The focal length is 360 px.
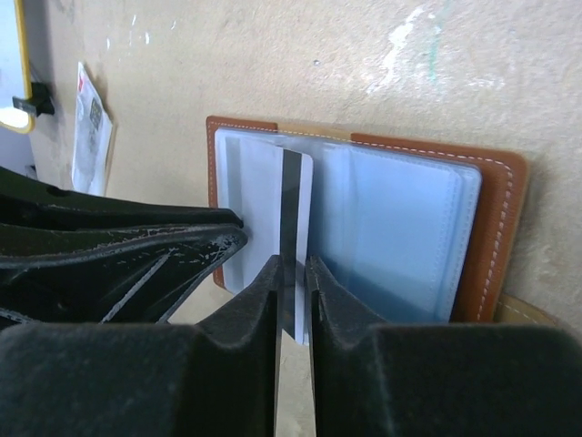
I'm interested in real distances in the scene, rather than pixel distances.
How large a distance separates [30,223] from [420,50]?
0.161 metres

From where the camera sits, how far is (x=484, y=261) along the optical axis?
0.343ft

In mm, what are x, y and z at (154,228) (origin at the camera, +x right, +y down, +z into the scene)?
(-62, 2, 154)

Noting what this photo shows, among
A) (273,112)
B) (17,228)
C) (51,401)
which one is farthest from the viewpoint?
(273,112)

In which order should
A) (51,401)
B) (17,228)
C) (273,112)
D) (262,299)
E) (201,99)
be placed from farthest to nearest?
(201,99), (273,112), (17,228), (262,299), (51,401)

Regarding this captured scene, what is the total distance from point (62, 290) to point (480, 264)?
0.156 m

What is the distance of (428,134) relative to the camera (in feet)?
0.377

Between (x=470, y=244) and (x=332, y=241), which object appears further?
(x=332, y=241)

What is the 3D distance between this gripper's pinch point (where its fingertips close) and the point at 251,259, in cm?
4.1

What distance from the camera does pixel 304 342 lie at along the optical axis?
0.532 ft

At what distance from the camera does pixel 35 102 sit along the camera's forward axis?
15.97 inches

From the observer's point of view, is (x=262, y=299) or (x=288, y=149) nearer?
(x=262, y=299)

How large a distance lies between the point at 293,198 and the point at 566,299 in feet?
0.312

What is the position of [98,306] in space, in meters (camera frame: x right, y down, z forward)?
(-0.086, 0.036, 0.154)

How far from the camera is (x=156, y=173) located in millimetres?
268

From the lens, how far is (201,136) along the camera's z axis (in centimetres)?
21.3

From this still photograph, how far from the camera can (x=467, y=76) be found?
0.103m

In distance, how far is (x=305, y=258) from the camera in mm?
147

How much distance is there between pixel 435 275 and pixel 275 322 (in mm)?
52

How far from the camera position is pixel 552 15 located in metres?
0.087

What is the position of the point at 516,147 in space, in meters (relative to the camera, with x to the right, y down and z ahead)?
(0.061, -0.021, 0.098)

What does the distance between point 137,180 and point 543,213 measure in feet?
0.945

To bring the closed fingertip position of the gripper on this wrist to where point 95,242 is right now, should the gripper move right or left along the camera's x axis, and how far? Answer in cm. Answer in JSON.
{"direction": "left", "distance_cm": 7.7}

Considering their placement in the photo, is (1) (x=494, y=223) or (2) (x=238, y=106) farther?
(2) (x=238, y=106)

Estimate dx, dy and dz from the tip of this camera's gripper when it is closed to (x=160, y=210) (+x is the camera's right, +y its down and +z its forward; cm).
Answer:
(-6.1, -2.2, 1.2)

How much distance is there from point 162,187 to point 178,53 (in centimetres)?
9.8

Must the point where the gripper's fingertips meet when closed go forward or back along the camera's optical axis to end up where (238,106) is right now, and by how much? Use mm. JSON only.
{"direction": "forward", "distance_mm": 32}
